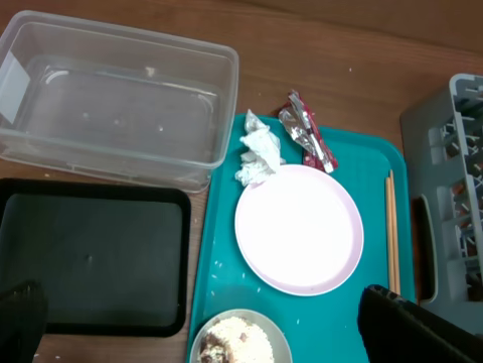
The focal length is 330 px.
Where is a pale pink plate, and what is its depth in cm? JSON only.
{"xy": [298, 221], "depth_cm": 48.1}
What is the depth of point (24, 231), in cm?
44.4
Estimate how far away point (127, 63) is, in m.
0.511
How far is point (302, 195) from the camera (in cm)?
49.5
